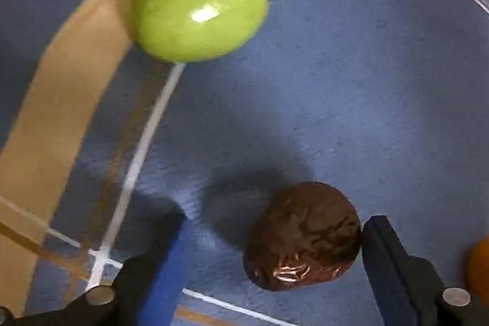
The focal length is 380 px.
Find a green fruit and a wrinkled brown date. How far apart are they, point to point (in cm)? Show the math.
Green fruit: pixel (203, 3), depth ≈ 11.5 cm
Wrinkled brown date: pixel (306, 238), depth ≈ 10.8 cm
Gap in the image plane ≈ 7.8 cm
Depth gap = 11.5 - 10.8 = 0.7 cm
Straight-line distance = √(gap in the image plane² + depth gap²) = √(7.8² + 0.7²) = 7.8 cm
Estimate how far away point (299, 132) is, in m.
0.15
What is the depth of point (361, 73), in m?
0.17
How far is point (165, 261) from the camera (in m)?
0.09
